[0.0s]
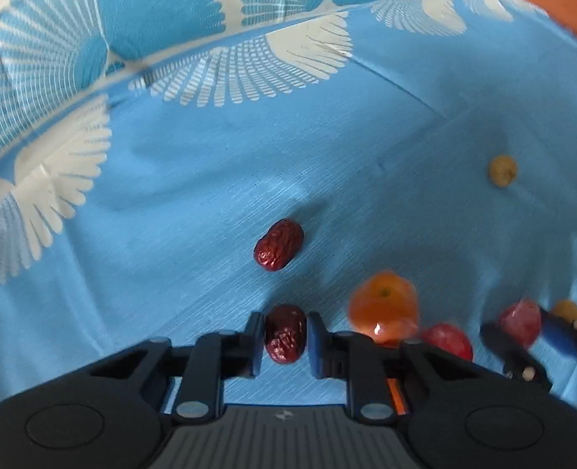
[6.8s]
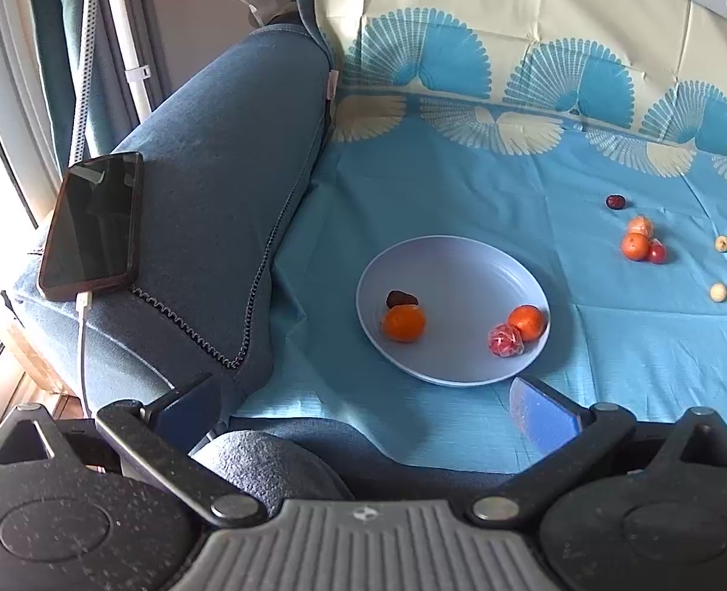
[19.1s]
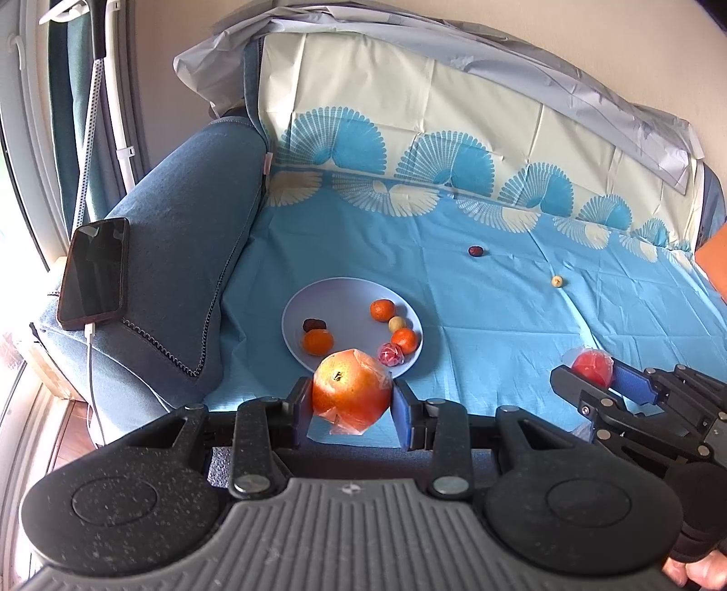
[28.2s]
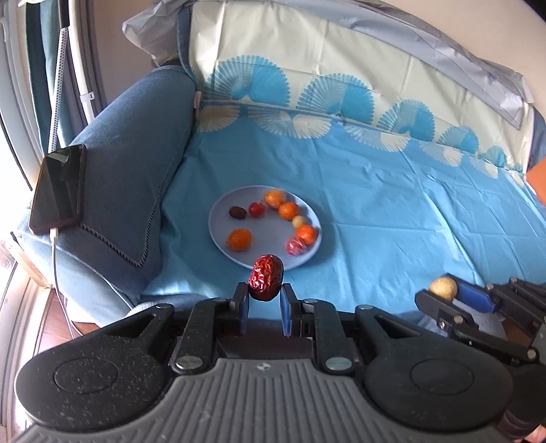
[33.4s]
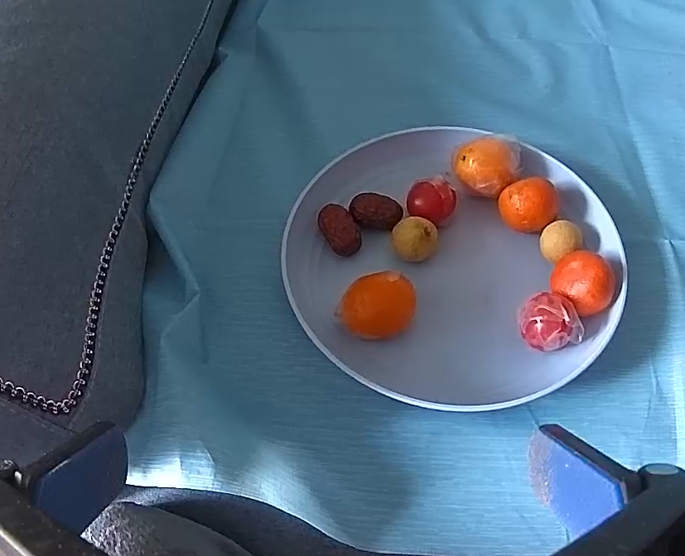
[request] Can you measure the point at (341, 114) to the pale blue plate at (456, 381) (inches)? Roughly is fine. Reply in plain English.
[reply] The straight-line distance between the point at (341, 114) and the pale blue plate at (456, 381) is 9 inches.
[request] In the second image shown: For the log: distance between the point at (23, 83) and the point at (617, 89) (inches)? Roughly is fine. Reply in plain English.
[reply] The estimated distance from the point at (617, 89) to the point at (23, 83) is 50 inches.
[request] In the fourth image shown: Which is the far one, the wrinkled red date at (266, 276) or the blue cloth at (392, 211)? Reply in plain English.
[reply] Of the pair the wrinkled red date at (266, 276) and the blue cloth at (392, 211), the one farther out is the blue cloth.
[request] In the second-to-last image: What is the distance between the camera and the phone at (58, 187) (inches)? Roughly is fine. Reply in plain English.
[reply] The range from the camera to the phone at (58, 187) is 10 inches.
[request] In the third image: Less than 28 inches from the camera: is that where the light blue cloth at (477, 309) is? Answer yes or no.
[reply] yes
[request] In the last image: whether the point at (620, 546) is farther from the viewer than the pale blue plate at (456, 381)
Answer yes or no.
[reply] no
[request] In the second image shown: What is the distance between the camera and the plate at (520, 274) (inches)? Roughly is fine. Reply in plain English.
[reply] Judging by eye, the plate at (520, 274) is 18 inches from the camera.
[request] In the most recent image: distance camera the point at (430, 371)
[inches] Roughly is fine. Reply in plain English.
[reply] The distance from the camera to the point at (430, 371) is 12 inches.
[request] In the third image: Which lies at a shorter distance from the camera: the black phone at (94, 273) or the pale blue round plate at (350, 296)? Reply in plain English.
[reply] Checking the black phone at (94, 273) against the pale blue round plate at (350, 296), the one with less depth is the black phone.
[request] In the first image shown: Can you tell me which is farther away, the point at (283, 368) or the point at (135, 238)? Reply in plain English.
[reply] Depth comparison of the point at (283, 368) and the point at (135, 238): the farther is the point at (135, 238).
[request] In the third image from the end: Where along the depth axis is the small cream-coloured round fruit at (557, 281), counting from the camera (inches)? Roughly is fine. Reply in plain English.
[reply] The z-distance from the camera to the small cream-coloured round fruit at (557, 281) is 25 inches.
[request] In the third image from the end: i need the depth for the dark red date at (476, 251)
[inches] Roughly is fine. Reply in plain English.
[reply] The dark red date at (476, 251) has a depth from the camera of 26 inches.
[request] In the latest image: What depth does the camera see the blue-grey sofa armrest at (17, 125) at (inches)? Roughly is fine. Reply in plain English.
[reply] Looking through the camera, the blue-grey sofa armrest at (17, 125) is about 11 inches away.
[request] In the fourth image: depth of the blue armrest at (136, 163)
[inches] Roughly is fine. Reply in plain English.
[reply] Looking through the camera, the blue armrest at (136, 163) is about 14 inches away.
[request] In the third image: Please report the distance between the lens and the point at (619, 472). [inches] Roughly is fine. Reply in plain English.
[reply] The z-distance from the camera to the point at (619, 472) is 2 inches.
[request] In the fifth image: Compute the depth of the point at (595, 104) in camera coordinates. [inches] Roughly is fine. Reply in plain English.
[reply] The estimated depth of the point at (595, 104) from the camera is 17 inches.
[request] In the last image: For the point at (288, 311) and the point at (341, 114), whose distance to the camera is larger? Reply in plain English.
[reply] From the camera's viewpoint, the farther of the point at (288, 311) and the point at (341, 114) is the point at (341, 114).
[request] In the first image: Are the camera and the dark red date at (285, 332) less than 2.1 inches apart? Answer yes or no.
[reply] no
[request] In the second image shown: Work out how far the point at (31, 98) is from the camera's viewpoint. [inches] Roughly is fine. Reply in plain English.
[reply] The camera's distance to the point at (31, 98) comes out to 29 inches.
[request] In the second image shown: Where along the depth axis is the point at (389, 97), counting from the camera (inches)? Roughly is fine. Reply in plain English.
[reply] Looking through the camera, the point at (389, 97) is about 29 inches away.
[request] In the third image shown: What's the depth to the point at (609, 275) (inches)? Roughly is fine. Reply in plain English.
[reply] The z-distance from the camera to the point at (609, 275) is 27 inches.
